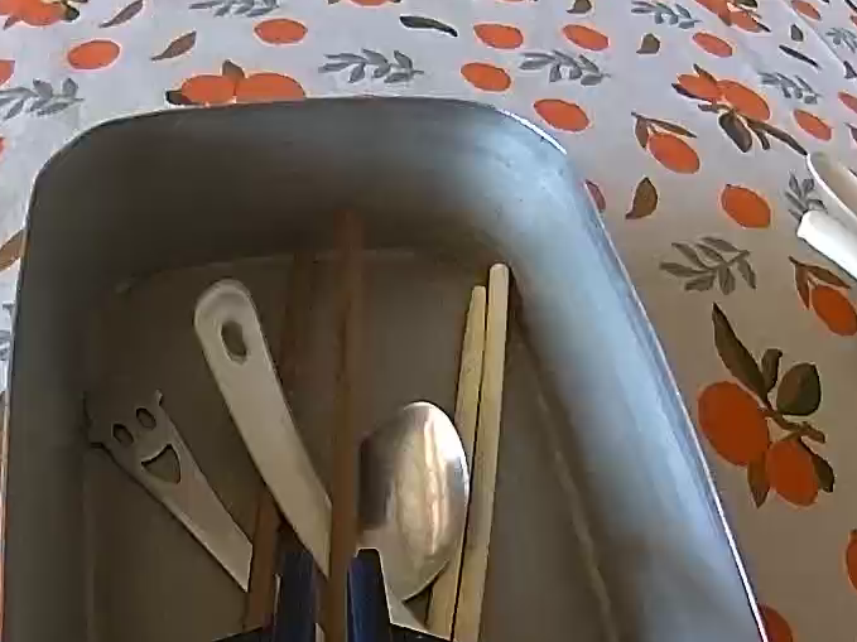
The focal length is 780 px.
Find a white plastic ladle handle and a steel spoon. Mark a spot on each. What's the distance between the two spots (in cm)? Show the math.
White plastic ladle handle: at (253, 395), depth ≈ 17.0 cm
Steel spoon: at (413, 490), depth ≈ 16.1 cm
Gap in the image plane ≈ 4.0 cm
Depth gap = 17.0 − 16.1 = 0.9 cm
Total distance = √(gap in the image plane² + depth gap²) = √(4.0² + 0.9²) = 4.1 cm
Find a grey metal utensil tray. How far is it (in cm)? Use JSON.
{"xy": [663, 408], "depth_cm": 14.0}
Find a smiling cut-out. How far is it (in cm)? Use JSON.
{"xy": [152, 464], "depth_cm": 18.0}
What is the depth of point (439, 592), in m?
0.162
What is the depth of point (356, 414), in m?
0.187
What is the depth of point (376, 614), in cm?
10.3
